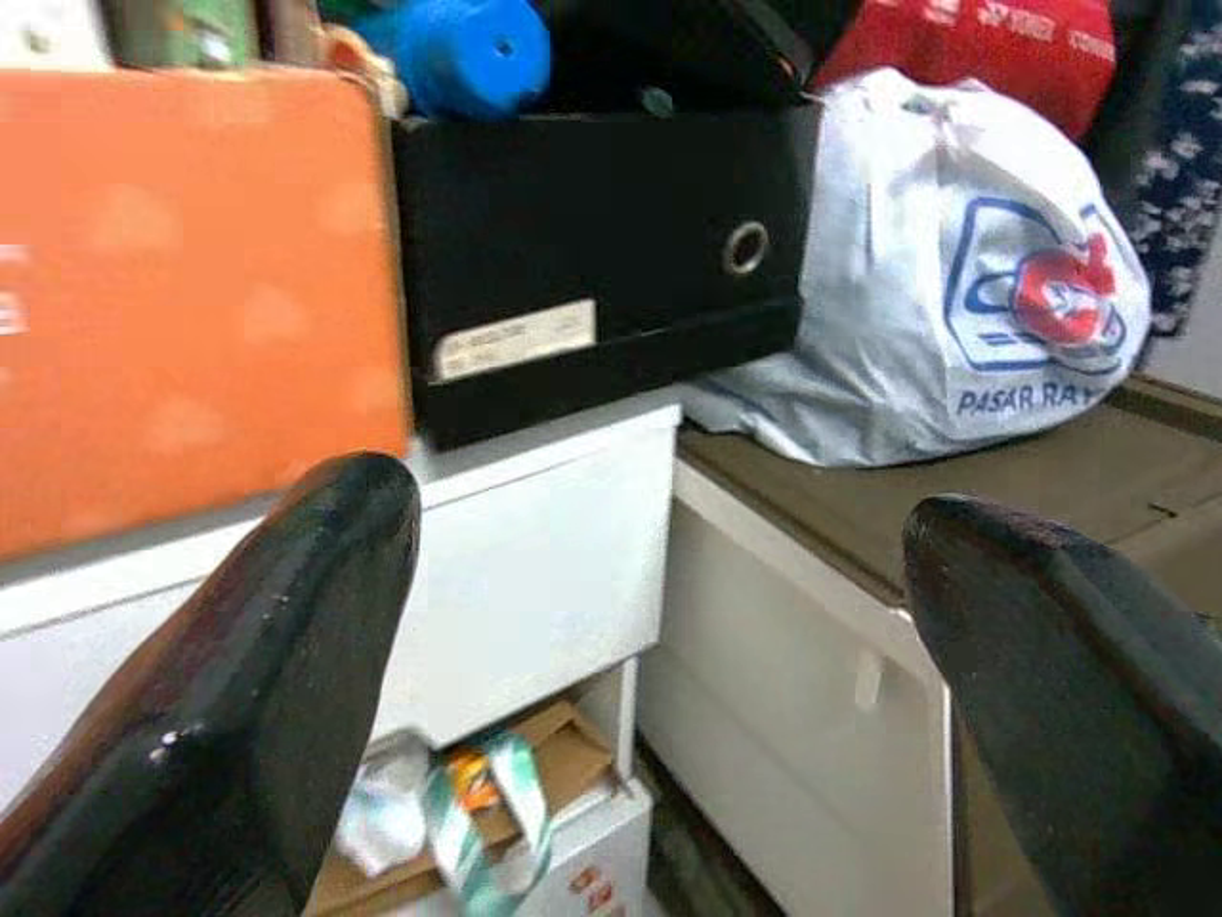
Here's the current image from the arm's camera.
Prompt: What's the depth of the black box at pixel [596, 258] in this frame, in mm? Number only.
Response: 319

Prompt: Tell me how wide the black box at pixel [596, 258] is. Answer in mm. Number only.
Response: 122

